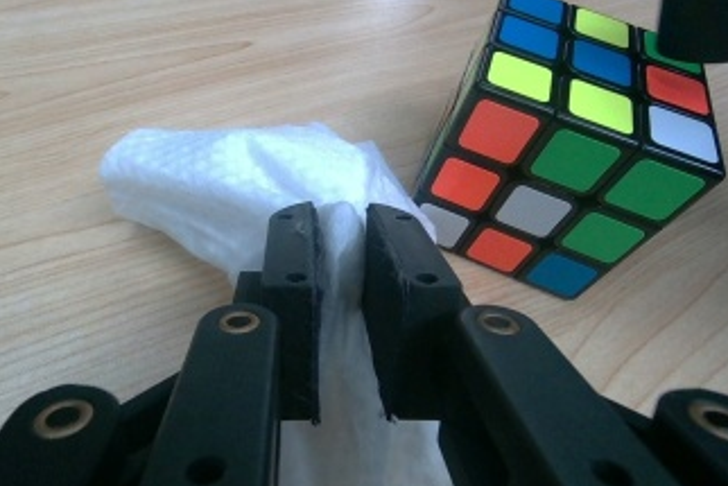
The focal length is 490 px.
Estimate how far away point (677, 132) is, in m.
0.11
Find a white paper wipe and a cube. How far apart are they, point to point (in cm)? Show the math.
White paper wipe: pixel (200, 184), depth ≈ 9.9 cm
Cube: pixel (575, 157), depth ≈ 11.1 cm
Difference in the image plane ≈ 8.3 cm
Depth difference = 11.1 - 9.9 = 1.2 cm
Straight-line distance = √(difference in the image plane² + depth difference²) = √(8.3² + 1.2²) = 8.4 cm
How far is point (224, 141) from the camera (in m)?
0.10
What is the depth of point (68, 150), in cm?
15.5
